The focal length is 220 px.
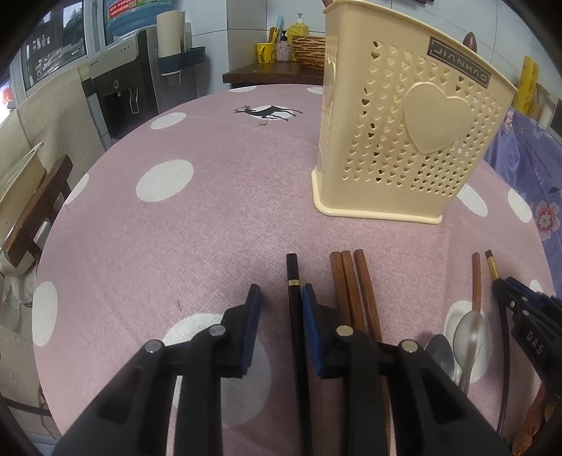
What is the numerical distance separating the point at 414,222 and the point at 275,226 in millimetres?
127

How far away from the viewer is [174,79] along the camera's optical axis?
0.51m

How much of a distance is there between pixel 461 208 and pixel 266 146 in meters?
0.25

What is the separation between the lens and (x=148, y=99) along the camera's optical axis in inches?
19.66

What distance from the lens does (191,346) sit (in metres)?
0.06

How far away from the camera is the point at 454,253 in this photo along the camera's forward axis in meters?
0.15

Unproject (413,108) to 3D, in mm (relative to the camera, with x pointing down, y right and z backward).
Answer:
(-74, 76, -91)

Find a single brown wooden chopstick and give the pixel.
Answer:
(476,284)

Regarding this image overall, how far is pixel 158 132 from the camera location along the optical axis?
0.913ft

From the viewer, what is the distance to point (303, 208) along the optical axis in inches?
6.97

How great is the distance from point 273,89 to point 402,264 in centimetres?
45.4

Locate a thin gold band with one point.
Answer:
[294, 283]

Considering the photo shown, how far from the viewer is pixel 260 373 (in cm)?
10.2

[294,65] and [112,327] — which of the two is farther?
[294,65]

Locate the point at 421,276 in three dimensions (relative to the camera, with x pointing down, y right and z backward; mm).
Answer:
(31, 108, -139)

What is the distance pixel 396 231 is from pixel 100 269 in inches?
10.07

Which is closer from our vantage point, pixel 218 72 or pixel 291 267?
pixel 291 267

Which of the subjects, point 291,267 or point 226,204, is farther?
point 226,204

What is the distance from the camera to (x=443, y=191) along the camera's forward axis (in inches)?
5.71
